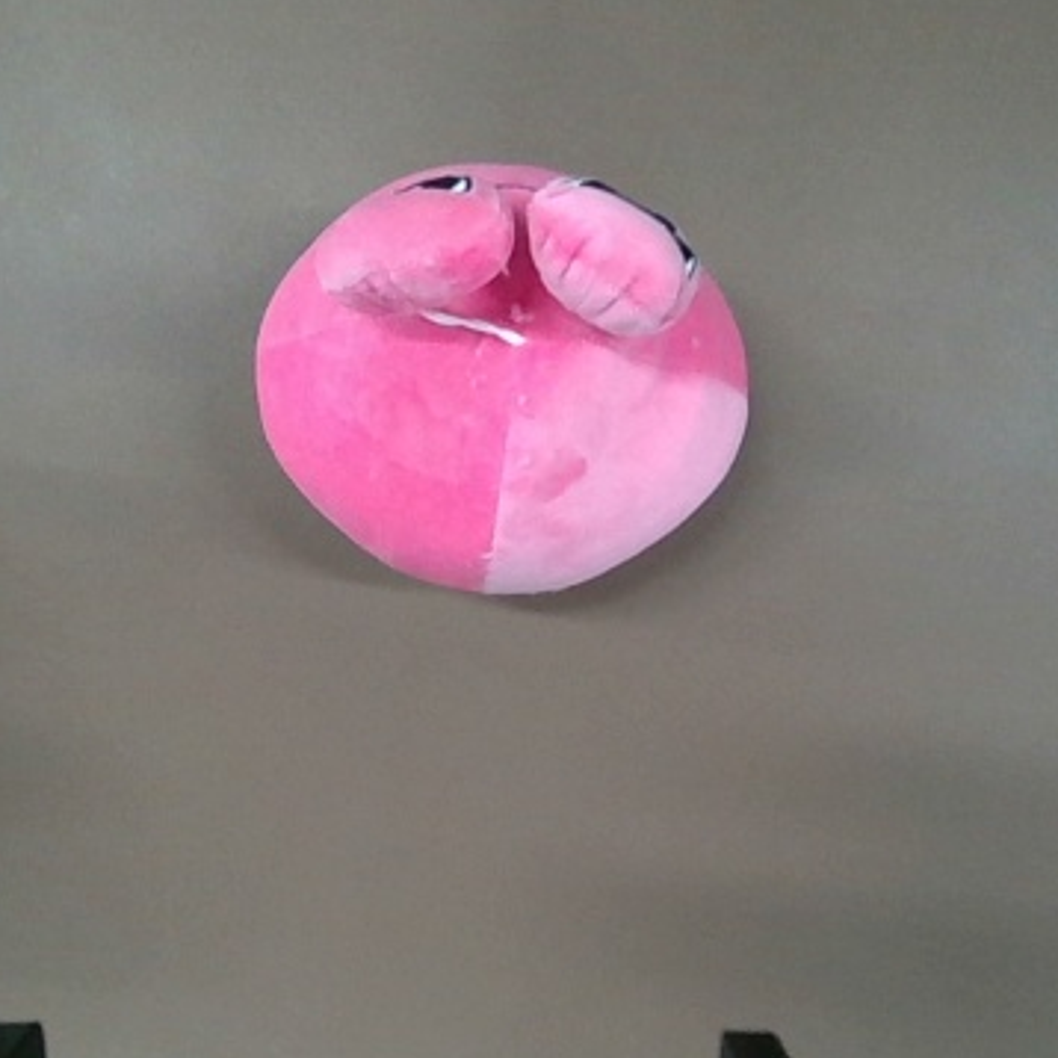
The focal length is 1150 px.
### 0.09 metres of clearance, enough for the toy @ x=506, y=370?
no

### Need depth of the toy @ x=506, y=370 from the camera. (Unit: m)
0.377 metres

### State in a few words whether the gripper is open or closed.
The gripper is open.

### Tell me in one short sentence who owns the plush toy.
The photo can't tell me who owns the plush toy.

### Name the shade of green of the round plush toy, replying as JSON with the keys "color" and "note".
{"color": "pink", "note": "The plush toy is not green; it is pink."}

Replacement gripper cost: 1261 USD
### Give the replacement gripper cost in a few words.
1261 USD

